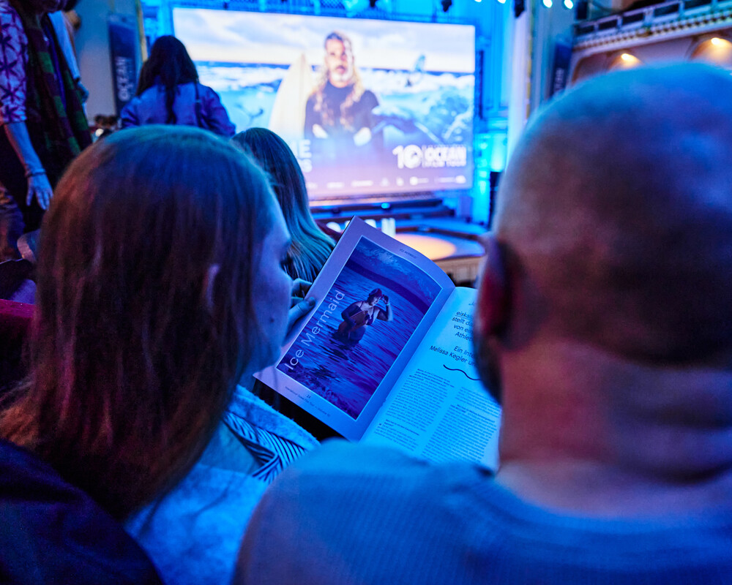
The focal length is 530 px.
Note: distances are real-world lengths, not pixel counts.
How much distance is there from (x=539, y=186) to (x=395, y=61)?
4249 mm

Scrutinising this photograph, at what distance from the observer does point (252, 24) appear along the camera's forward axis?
3684 mm

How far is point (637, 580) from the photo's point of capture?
0.24 metres

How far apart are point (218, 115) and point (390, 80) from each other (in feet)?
7.19

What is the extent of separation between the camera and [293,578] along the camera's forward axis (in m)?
0.29

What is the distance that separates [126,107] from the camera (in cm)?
229

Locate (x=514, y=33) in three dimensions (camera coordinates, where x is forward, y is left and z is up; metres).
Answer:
(4.70, -1.31, 2.28)

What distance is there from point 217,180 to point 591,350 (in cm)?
35

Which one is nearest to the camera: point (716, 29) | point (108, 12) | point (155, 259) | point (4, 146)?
point (155, 259)

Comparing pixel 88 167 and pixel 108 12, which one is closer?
pixel 88 167

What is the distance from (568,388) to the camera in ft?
1.01

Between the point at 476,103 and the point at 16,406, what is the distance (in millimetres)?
4672

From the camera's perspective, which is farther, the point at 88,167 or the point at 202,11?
the point at 202,11

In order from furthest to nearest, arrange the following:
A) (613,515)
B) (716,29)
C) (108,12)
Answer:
(716,29) > (108,12) > (613,515)

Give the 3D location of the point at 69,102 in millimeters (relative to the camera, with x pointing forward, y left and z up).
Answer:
(1831, 1014, 653)

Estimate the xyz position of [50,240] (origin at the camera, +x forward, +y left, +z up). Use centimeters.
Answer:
(49, 29, 5)

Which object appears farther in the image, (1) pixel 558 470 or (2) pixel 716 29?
(2) pixel 716 29

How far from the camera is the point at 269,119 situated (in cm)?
389

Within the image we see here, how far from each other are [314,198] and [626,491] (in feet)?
13.1

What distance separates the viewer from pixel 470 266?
333 cm

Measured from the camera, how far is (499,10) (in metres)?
4.71

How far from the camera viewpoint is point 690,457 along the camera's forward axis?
290 mm

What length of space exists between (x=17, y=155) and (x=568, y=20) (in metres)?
5.05
